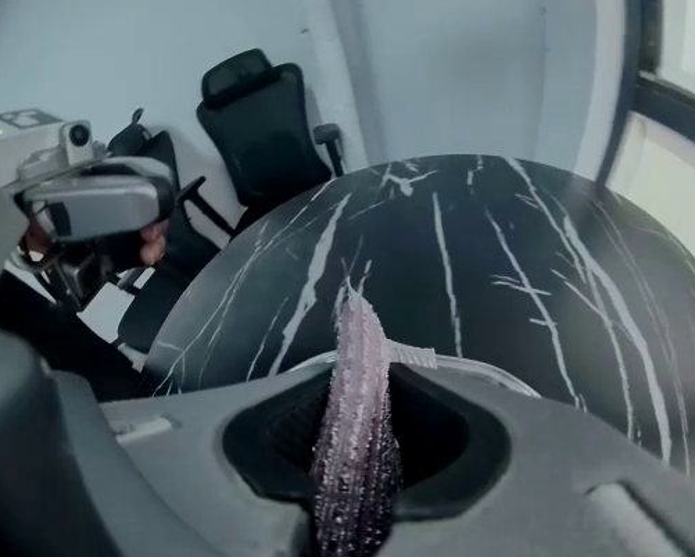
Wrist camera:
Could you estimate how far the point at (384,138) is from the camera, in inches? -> Around 29.9 in.
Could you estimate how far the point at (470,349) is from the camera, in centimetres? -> Roughly 14.4 cm.
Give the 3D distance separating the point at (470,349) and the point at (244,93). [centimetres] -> Somewhere around 112.8 cm.
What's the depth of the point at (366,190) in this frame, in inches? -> I'd say 12.8 in.
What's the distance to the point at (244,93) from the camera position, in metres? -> That's 0.663 m.
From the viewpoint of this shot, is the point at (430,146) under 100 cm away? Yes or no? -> yes
